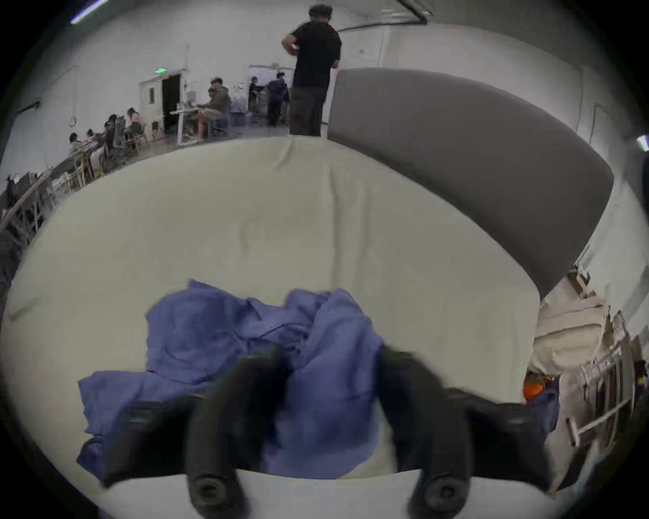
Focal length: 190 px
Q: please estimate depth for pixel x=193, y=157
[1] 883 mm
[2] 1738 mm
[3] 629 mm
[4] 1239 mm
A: [3] 629 mm
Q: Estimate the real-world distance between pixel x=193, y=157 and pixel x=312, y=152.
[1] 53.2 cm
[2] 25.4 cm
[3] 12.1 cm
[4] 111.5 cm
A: [1] 53.2 cm
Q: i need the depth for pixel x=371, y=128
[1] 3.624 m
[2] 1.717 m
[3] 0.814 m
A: [3] 0.814 m
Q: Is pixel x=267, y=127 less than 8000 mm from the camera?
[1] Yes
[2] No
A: [1] Yes
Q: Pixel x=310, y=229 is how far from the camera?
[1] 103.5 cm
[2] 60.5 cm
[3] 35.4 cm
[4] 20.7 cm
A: [3] 35.4 cm
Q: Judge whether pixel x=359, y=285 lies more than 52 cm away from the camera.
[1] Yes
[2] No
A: [2] No
